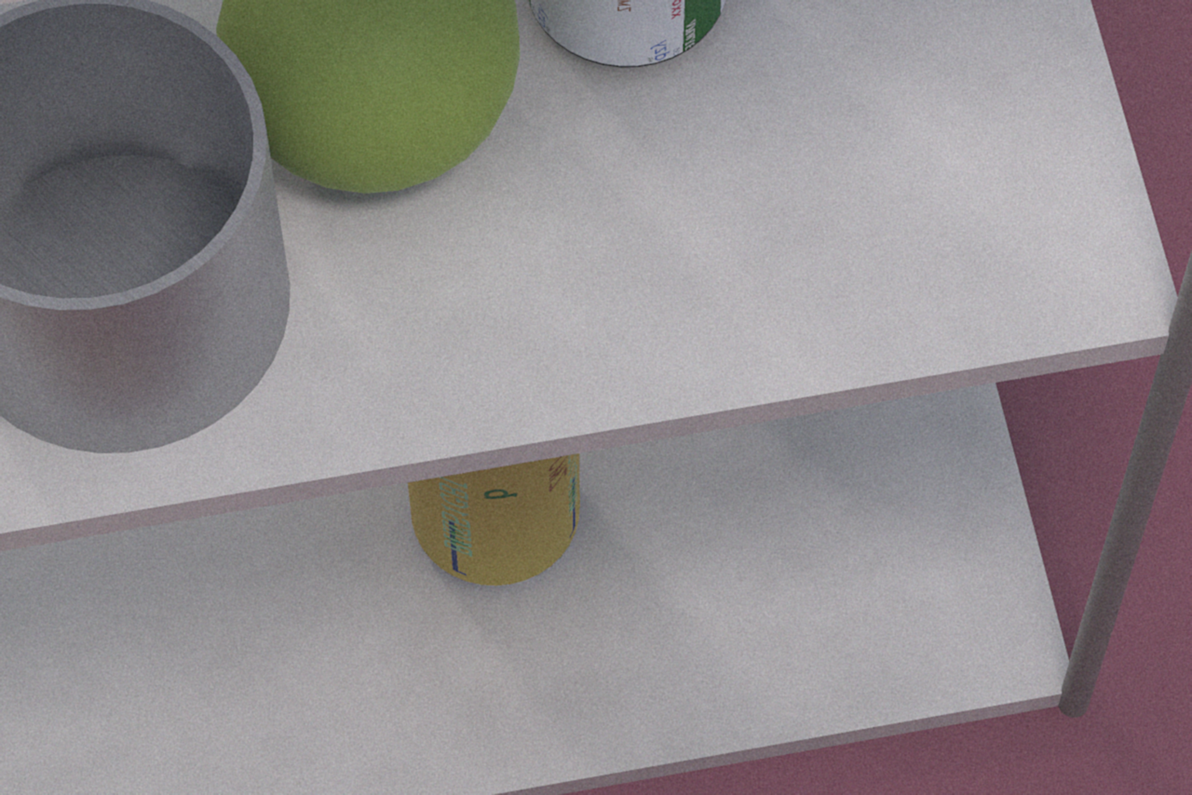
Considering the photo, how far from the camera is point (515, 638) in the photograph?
115.6 centimetres

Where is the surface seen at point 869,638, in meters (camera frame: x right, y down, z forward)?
(0.085, 0.075, 1.156)

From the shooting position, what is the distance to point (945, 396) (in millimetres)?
1193

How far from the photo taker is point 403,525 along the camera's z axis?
117.3 centimetres

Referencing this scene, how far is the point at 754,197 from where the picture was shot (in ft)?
3.120

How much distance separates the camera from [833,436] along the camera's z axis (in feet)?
3.894

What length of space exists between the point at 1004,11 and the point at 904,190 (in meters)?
0.061

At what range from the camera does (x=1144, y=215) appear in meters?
0.949

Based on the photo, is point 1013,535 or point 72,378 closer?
point 72,378

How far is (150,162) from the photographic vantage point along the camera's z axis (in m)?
0.951

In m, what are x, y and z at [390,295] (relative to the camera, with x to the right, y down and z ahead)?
(-0.052, -0.026, 0.938)

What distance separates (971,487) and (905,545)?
0.030m

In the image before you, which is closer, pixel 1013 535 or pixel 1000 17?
pixel 1000 17

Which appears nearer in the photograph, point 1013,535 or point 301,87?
point 301,87

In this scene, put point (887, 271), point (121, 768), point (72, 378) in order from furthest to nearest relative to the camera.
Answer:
1. point (121, 768)
2. point (887, 271)
3. point (72, 378)

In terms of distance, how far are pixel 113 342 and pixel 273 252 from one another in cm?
5.2

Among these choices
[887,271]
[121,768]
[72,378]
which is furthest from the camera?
[121,768]

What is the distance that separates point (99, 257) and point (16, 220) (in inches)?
0.95

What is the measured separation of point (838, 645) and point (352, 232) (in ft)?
0.906

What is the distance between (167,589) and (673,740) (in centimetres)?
16.5

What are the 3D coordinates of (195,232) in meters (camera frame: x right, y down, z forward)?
(-0.101, -0.042, 0.942)

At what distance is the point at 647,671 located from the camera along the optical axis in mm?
1151

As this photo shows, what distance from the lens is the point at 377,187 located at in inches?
36.36
